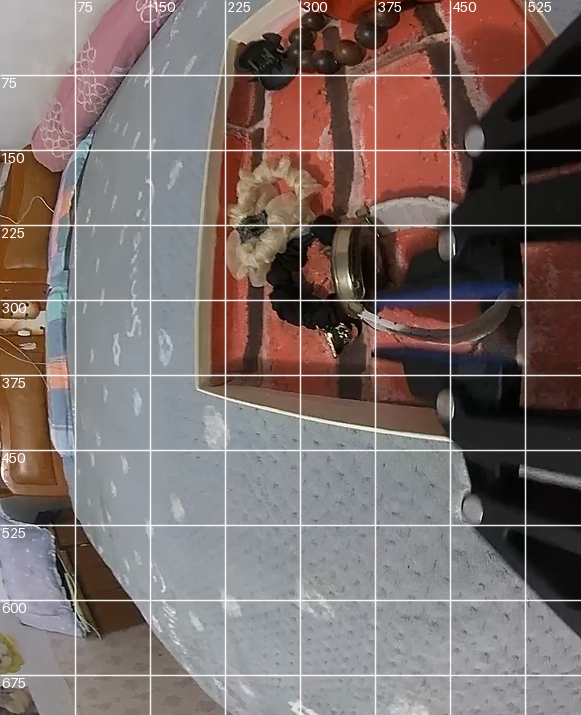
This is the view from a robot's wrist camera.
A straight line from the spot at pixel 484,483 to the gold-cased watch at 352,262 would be 9.5 cm long.
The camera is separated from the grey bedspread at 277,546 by 22.9 cm.
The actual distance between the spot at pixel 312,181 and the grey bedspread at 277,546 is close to 25.1 cm.
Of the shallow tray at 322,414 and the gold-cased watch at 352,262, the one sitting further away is the shallow tray.
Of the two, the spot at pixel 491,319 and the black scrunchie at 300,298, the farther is the black scrunchie at 300,298.
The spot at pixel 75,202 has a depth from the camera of 101.8 cm.
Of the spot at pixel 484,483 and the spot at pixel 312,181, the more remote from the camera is the spot at pixel 312,181.
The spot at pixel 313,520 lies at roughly 20.2 cm from the camera.
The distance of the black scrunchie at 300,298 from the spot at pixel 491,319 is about 10.1 cm.
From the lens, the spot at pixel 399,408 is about 14.7 cm away.
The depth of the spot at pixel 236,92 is 22.7 cm.
